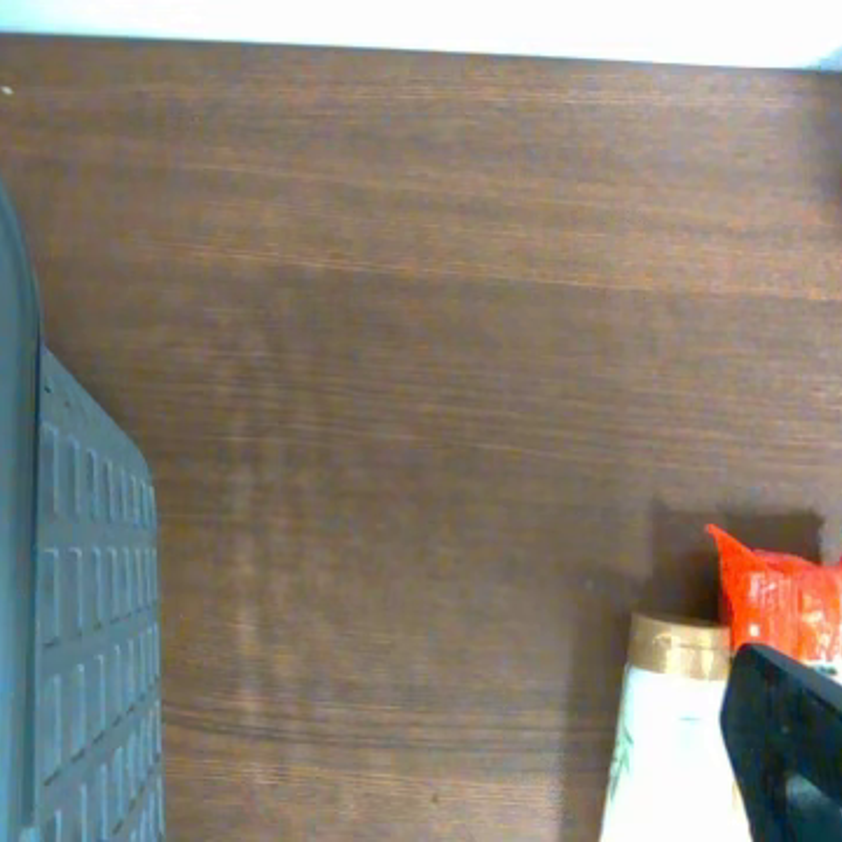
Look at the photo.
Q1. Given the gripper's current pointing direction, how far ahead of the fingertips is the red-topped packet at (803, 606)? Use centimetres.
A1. 22.5

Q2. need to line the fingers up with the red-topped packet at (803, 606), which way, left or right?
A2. right

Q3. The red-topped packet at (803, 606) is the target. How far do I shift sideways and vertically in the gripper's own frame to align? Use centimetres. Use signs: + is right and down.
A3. [22.2, 17.3]

